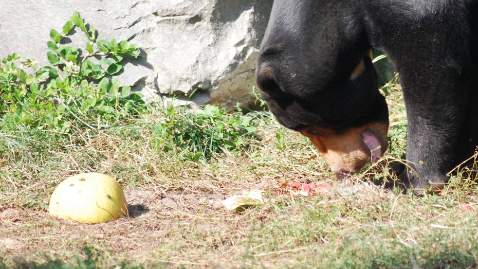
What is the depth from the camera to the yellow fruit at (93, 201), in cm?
1220.0
